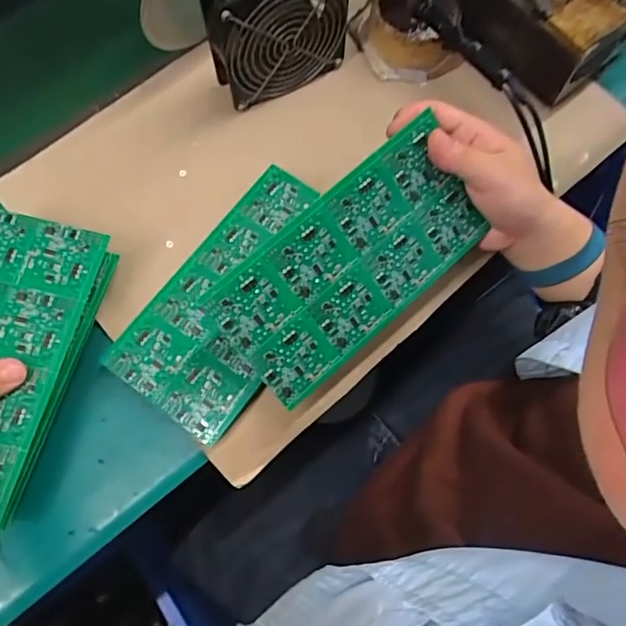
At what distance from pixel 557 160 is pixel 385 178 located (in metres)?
0.199

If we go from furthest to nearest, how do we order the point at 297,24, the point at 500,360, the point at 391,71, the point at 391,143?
1. the point at 500,360
2. the point at 391,71
3. the point at 297,24
4. the point at 391,143

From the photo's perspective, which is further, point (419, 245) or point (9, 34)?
point (9, 34)

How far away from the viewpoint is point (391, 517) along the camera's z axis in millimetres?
411

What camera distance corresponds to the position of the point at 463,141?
41.5 cm

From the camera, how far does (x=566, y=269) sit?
1.546ft

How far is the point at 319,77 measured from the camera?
527 mm

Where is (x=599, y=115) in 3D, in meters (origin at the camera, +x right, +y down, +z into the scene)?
(0.276, -0.190, 0.532)

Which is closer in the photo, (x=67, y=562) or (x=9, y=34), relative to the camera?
(x=67, y=562)

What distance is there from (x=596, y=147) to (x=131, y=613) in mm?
888

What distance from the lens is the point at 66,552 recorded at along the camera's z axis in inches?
16.12

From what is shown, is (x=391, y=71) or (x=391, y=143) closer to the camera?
(x=391, y=143)

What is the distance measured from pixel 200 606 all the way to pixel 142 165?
564 mm

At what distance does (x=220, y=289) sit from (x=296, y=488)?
0.877 feet

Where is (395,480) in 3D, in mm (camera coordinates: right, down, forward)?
(68, 138, 456)

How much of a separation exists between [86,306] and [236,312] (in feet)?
0.427

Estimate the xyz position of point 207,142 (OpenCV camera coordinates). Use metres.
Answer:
(-0.098, -0.159, 0.516)

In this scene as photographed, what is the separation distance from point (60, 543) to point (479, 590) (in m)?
0.320

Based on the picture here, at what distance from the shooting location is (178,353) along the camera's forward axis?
1.425 feet

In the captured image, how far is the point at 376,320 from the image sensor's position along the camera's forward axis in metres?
0.427

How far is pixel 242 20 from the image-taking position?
423 mm

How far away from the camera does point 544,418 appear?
1.244 ft

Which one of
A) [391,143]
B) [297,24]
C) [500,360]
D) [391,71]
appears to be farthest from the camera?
[500,360]
